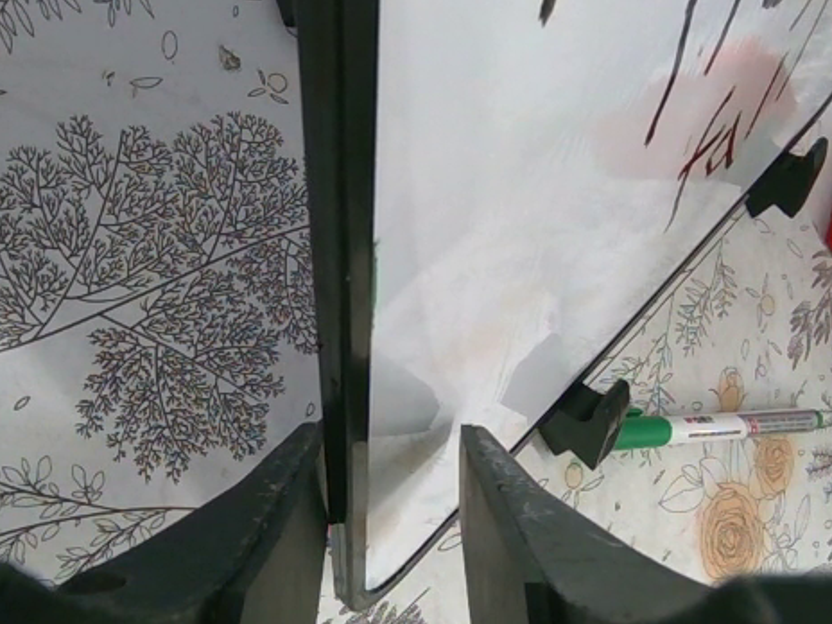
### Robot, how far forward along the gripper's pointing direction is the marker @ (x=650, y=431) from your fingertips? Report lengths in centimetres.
6.5 centimetres

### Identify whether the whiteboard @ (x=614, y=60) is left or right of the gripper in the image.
right

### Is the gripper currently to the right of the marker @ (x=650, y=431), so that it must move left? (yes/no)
no

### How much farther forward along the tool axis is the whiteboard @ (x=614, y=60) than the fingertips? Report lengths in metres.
0.018 metres

